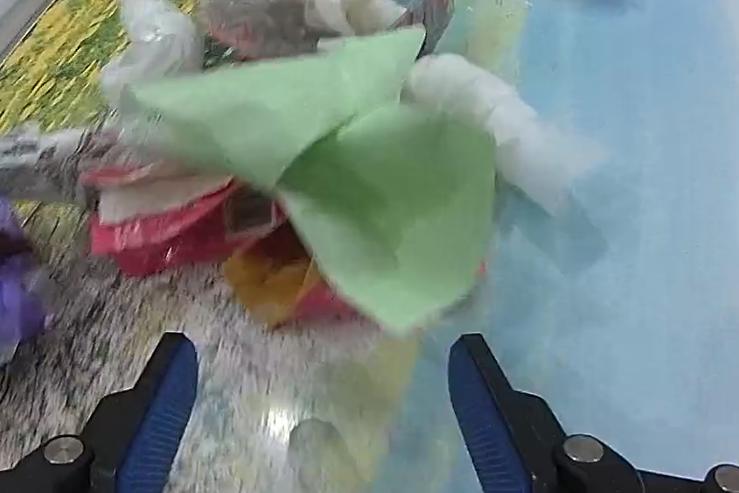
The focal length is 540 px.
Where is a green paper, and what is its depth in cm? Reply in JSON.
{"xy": [401, 221], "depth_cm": 12.4}
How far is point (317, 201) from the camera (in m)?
0.126
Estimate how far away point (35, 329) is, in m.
0.177
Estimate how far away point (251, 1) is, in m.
0.184
